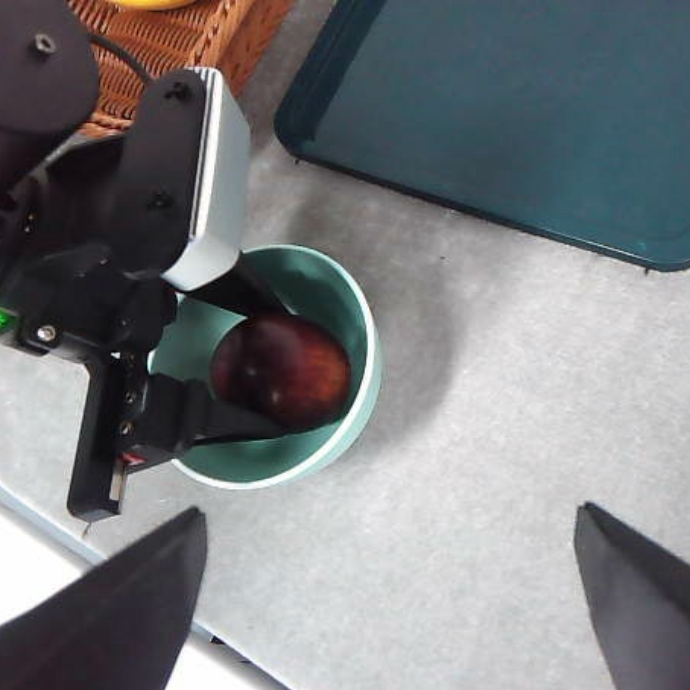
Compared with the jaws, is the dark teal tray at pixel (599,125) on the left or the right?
right

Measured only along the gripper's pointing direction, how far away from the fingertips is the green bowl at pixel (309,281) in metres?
0.233

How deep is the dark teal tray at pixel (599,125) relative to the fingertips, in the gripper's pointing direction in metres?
0.277

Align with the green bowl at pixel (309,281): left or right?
left

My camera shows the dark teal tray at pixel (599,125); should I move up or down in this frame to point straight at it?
up

